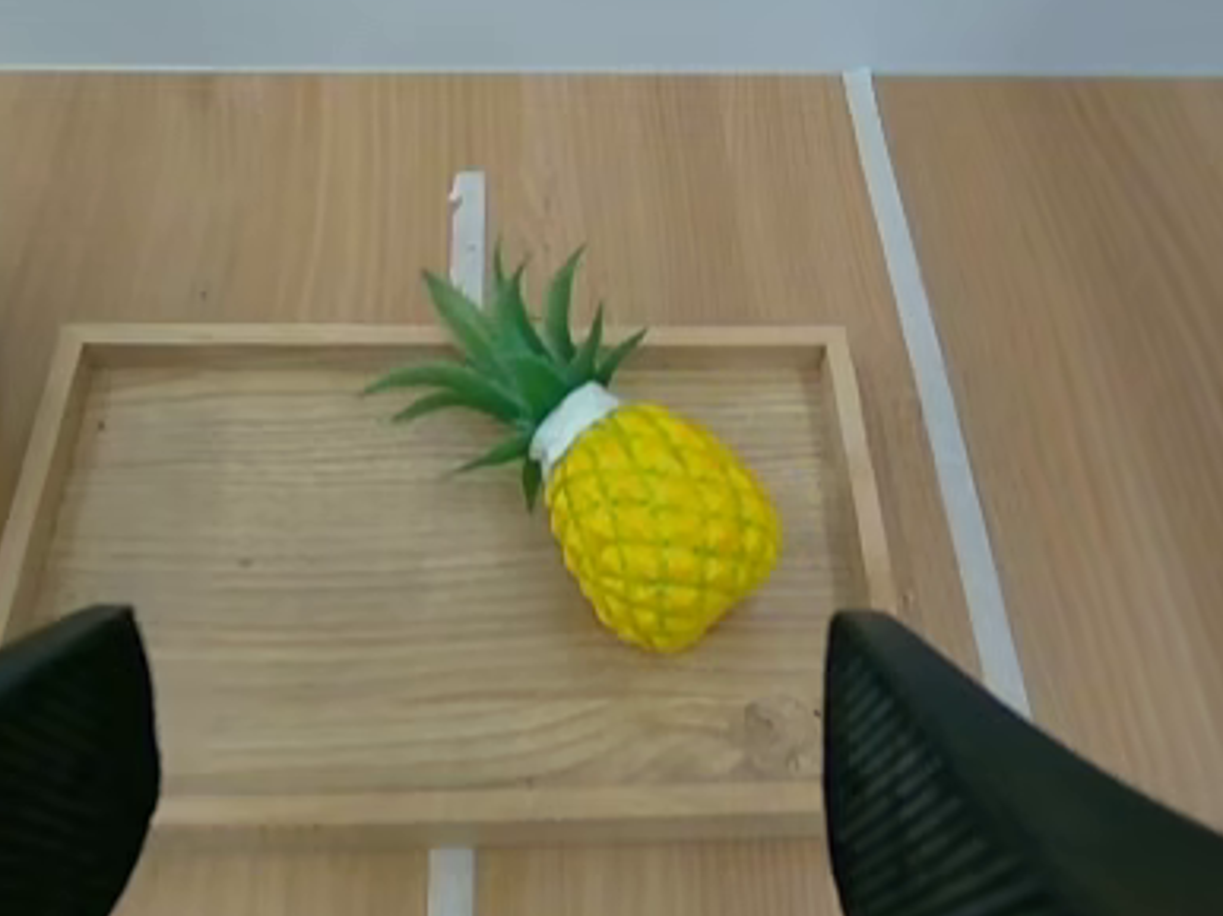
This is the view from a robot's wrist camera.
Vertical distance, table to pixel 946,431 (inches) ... 0.0
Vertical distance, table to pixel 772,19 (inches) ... 1.1
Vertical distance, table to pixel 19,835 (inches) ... 10.0
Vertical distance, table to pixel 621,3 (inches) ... 1.4
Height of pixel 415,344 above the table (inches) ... 0.9
